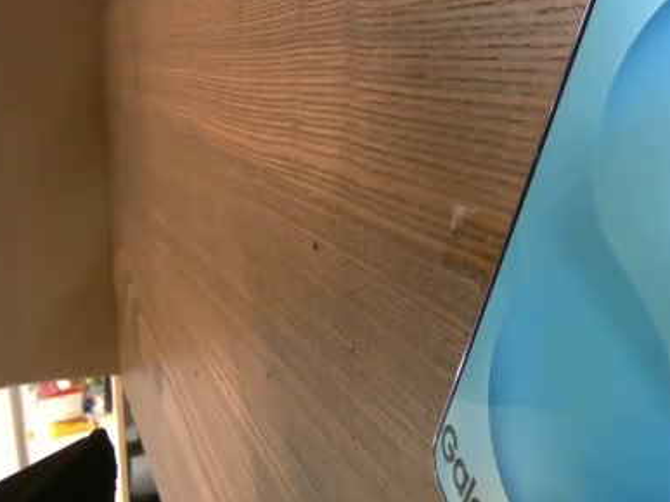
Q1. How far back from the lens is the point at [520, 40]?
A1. 0.115 m

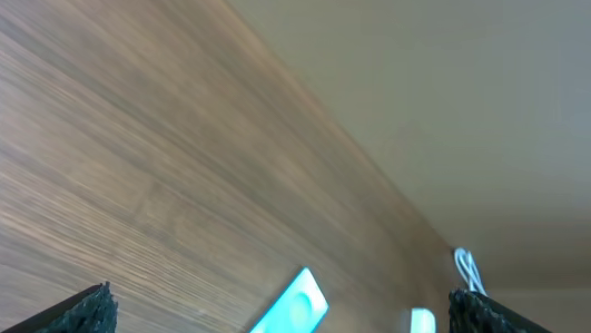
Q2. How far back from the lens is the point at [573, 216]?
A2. 0.677 m

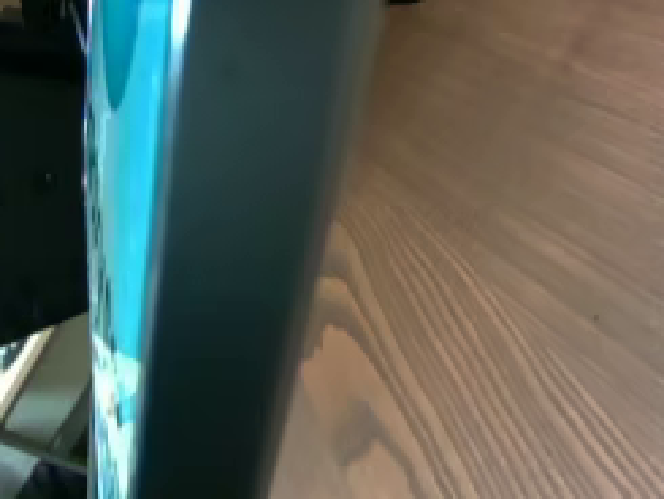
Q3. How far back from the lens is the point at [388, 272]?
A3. 0.642 m

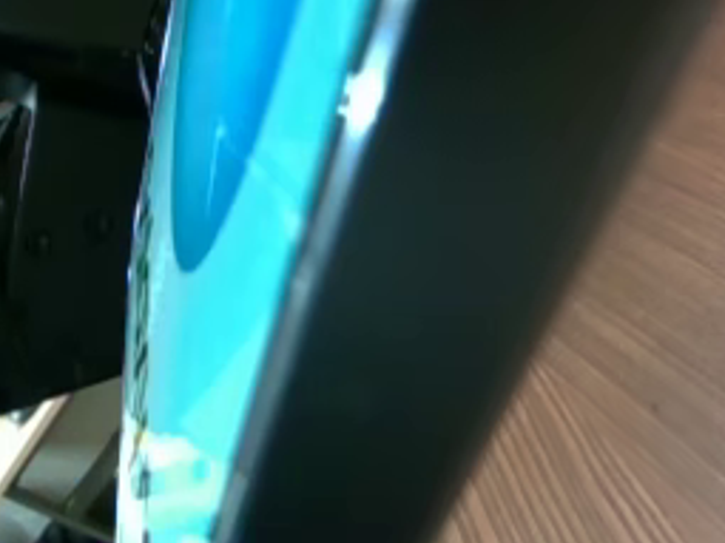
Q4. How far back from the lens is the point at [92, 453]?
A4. 2.574 m

